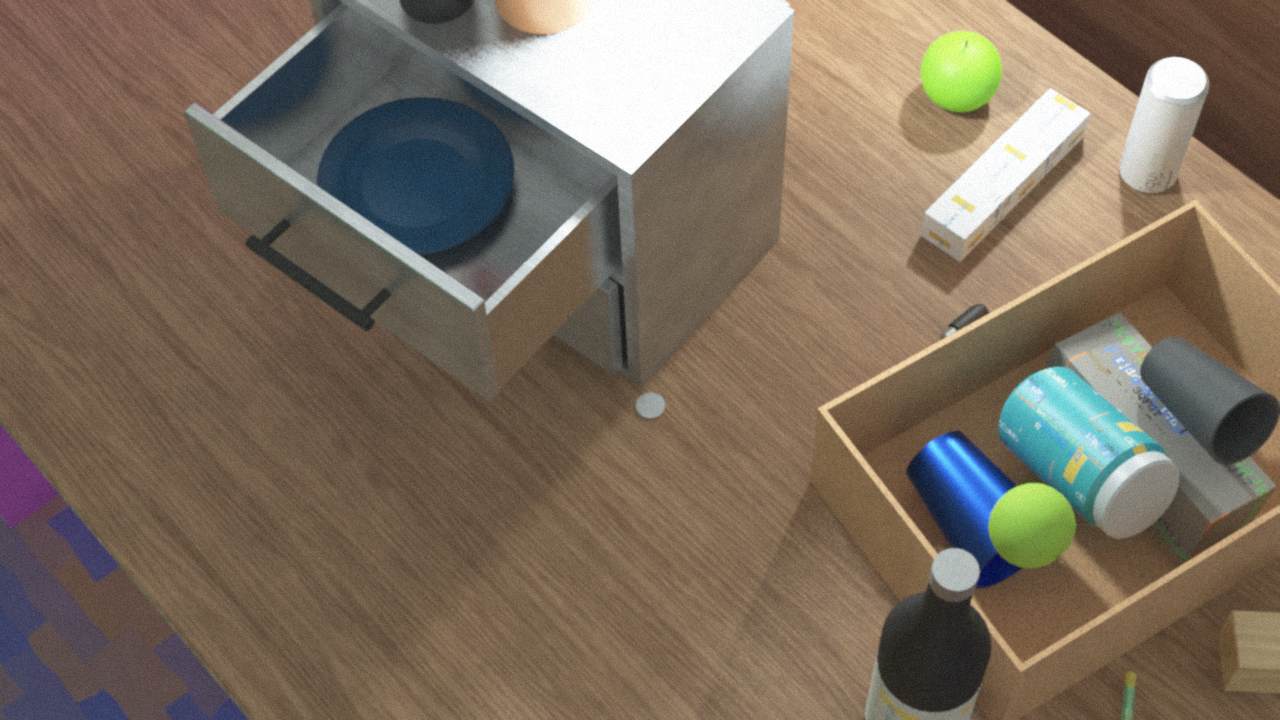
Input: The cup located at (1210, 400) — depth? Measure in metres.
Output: around 1.45 m
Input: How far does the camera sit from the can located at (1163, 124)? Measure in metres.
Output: around 1.65 m
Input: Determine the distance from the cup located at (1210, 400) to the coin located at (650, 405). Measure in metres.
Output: around 0.46 m
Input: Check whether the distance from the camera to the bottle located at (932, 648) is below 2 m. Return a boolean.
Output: true
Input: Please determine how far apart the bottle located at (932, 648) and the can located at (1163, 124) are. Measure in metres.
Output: around 0.61 m
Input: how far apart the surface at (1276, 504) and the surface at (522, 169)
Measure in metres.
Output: around 0.68 m
